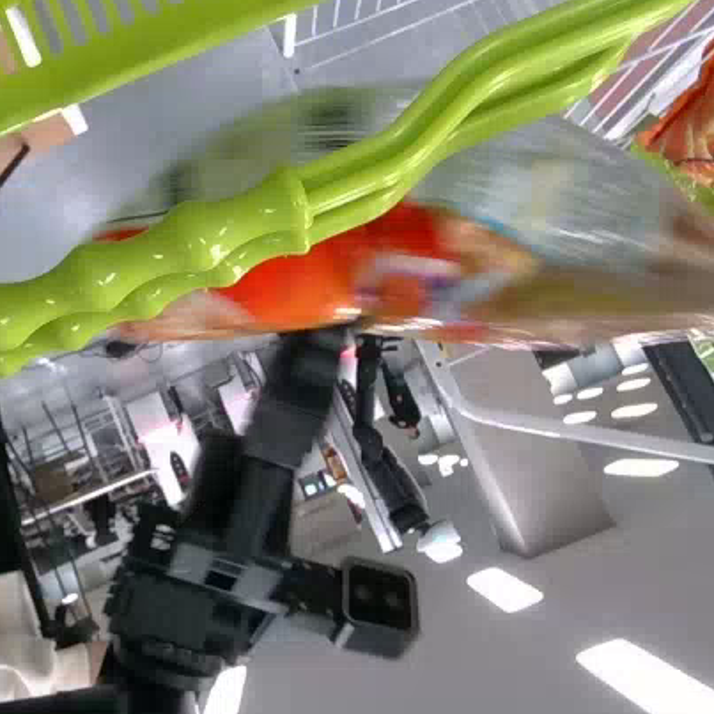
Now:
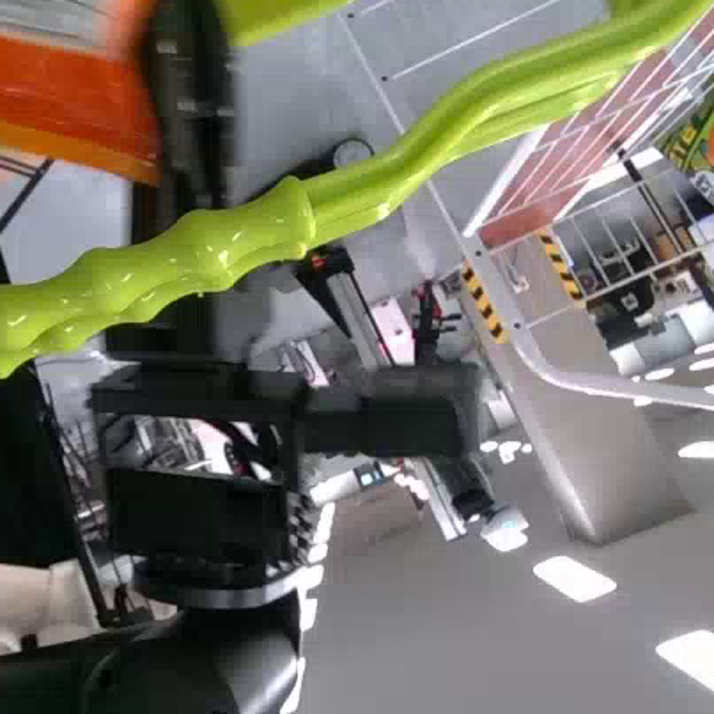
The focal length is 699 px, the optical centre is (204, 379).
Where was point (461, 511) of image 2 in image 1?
[397, 525]
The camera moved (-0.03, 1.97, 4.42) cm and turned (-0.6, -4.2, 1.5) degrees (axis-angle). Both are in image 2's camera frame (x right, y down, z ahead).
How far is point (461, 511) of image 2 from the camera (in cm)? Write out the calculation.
In image 1: (397, 525)
Lens distortion: small
With the camera's turn undone = (397, 525) rotated by (0.6, 4.2, -1.5) degrees = (457, 515)
Disparity in x = 457 - 461 = -4 px, too small to triangulate
Depth ≈ 248.5 cm
